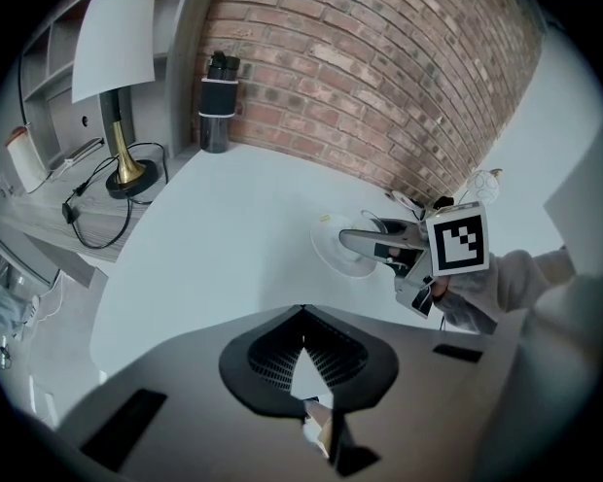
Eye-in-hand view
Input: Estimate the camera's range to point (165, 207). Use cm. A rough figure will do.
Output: 19 cm
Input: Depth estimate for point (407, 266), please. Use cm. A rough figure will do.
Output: 17 cm
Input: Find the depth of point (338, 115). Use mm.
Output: 374 mm
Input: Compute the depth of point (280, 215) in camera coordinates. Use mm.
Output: 278 mm
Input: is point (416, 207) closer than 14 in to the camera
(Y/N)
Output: N
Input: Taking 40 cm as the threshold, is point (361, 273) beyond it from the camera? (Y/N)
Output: N
